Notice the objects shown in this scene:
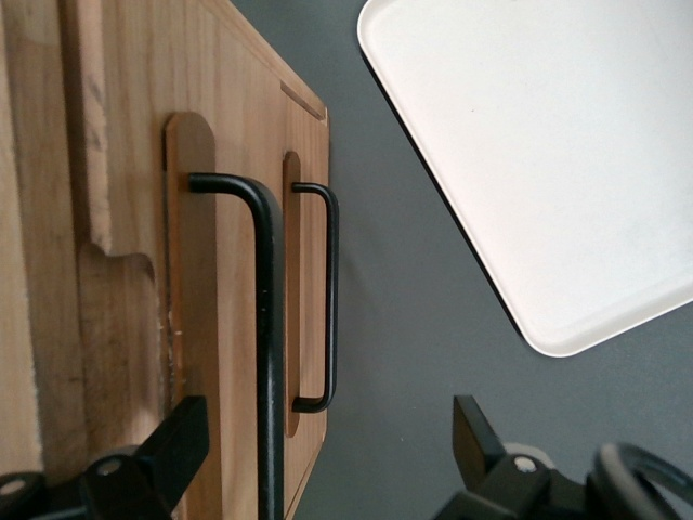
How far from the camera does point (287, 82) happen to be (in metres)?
0.275

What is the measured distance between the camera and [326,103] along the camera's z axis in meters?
0.403

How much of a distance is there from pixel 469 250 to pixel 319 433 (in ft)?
0.773

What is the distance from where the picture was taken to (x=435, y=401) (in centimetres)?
42.9

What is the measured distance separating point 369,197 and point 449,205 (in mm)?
77

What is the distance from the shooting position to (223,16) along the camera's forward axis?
176mm

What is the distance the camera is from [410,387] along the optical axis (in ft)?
1.414

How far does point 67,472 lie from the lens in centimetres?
10.9

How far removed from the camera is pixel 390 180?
1.327 ft

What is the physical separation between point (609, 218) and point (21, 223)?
1.381 feet

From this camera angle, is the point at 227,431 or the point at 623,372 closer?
the point at 227,431

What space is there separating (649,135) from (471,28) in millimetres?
183

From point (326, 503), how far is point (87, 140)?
18.60 inches

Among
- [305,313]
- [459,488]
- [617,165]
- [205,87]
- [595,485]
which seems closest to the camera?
[595,485]

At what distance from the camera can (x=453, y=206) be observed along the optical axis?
39.4 cm

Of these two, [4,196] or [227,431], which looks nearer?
[4,196]

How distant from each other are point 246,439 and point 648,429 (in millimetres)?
395

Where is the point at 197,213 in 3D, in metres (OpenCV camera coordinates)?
(-0.056, -0.017, 0.152)

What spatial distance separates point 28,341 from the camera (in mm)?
97

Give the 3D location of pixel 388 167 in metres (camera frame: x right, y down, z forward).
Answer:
(0.035, -0.090, 0.403)

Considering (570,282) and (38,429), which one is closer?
(38,429)

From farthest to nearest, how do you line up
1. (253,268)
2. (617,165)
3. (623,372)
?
(623,372) → (617,165) → (253,268)

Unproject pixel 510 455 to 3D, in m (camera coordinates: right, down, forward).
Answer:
(0.039, 0.048, 0.101)
